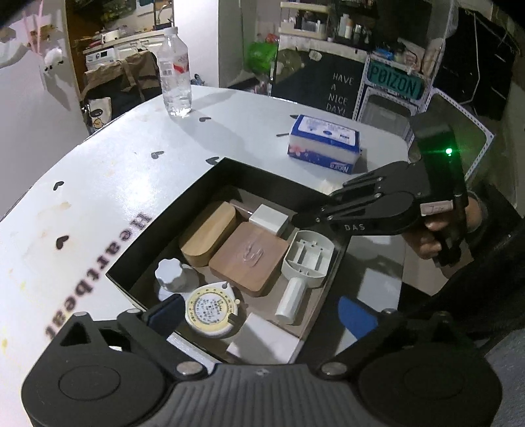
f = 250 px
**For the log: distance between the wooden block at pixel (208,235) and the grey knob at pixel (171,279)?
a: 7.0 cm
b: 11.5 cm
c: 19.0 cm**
a

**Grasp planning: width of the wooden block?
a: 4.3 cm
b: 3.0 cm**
a

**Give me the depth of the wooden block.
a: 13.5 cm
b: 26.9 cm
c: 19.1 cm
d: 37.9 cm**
b

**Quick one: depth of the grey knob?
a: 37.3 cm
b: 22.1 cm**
b

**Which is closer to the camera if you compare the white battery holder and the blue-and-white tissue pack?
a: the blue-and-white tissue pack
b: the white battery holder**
b

